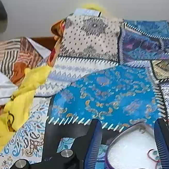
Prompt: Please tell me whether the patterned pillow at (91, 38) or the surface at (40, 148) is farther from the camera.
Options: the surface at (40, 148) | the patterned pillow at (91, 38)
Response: the patterned pillow at (91, 38)

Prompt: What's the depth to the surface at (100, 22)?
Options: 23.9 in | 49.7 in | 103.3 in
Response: 23.9 in

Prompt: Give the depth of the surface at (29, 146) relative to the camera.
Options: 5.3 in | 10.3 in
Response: 10.3 in

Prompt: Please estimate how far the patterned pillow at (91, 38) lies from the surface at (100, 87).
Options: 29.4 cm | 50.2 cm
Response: 29.4 cm

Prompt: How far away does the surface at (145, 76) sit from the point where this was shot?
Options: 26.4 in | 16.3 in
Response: 16.3 in

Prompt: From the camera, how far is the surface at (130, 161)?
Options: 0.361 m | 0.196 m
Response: 0.196 m

